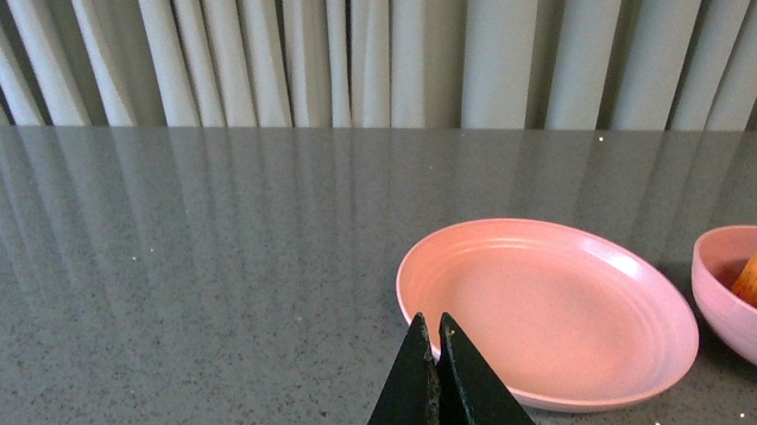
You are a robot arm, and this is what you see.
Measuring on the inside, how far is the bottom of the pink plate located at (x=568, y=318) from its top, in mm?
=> 25mm
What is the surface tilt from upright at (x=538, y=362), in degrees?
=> 89°
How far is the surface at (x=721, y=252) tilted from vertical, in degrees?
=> 26°
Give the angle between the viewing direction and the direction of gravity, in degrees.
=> 62°
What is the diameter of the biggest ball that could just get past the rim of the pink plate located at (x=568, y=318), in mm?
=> 183mm
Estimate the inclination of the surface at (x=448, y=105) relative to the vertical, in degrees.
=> 2°
